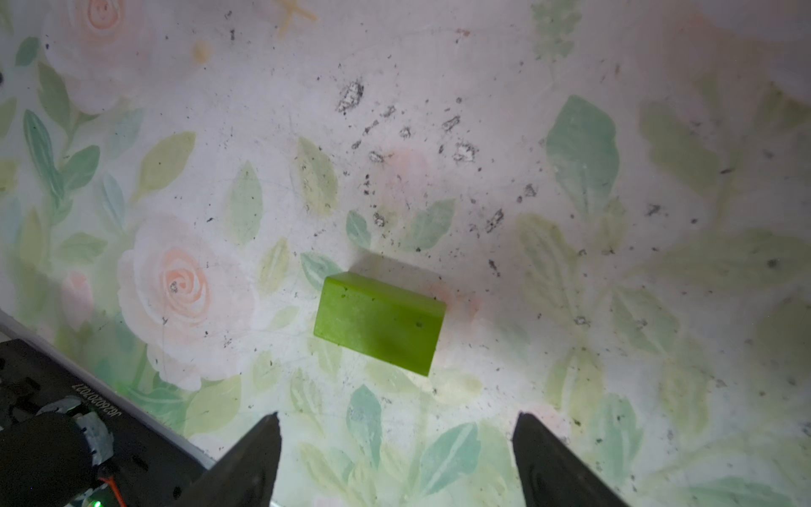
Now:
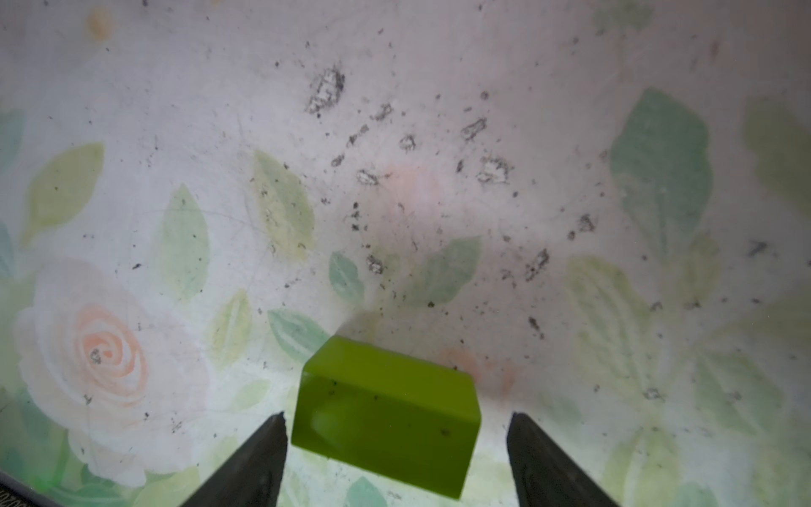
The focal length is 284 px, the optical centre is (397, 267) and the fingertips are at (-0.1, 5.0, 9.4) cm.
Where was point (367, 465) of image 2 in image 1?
[364, 350]
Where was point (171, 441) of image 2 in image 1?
[222, 354]
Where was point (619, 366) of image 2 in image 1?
[555, 299]
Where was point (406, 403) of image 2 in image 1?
[393, 304]
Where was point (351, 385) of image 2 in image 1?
[357, 290]
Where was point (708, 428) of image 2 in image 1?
[624, 348]
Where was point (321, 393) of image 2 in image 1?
[335, 297]
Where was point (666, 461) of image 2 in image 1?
[593, 375]
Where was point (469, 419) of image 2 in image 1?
[435, 315]
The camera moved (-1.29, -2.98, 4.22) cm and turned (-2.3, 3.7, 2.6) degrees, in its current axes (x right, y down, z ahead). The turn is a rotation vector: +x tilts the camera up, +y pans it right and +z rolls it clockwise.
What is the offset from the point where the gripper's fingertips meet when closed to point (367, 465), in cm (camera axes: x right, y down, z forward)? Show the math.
Same point in image 1: (364, 350)
Lens distortion: small
With the camera's turn undone = (364, 350) rotated by (2.3, -3.7, -2.6) degrees = (349, 340)
Shift in y = 340 - 465 = -125 px
Pixels from centre = 340 - 267 = 73 px
Depth = (focal length * move down - pixels from centre * move ahead) / shift = (284 * (-2.98) - 73 * 4.22) / (-125) = (-846.32 - 308.06) / (-125) = -1154.38 / (-125) = 9.2 cm
Right of the camera ~ -1.0 cm
Down from the camera ~ 6.0 cm
Offset = (right, down, depth) - fingertips = (-1.0, 6.0, 9.2) - (-0.1, 5.0, 9.4) = (-0.9, 1.0, -0.2) cm
Between the fingers? yes
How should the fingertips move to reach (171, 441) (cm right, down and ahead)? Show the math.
Same point in image 1: (222, 354)
Lens distortion: small
With the camera's turn undone = (222, 354) rotated by (2.3, -3.7, -2.6) degrees = (202, 354)
Shift in y = 354 - 441 = -87 px
Pixels from centre = 354 - 267 = 87 px
Depth = (focal length * move down - pixels from centre * move ahead) / shift = (284 * (-2.98) - 87 * 4.22) / (-87) = (-846.32 - 367.14) / (-87) = -1213.46 / (-87) = 13.9 cm
Right of the camera ~ -11.1 cm
Down from the camera ~ 7.9 cm
Offset = (right, down, depth) - fingertips = (-11.1, 7.9, 13.9) - (-0.1, 5.0, 9.4) = (-11.0, 2.9, 4.5) cm
Between the fingers? no
